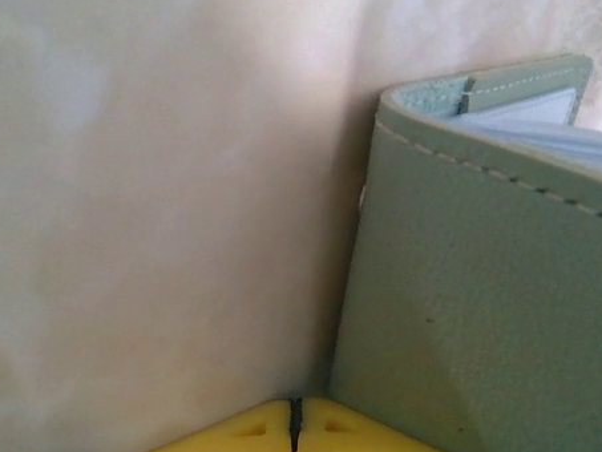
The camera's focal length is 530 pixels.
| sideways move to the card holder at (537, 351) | 2.6cm right |
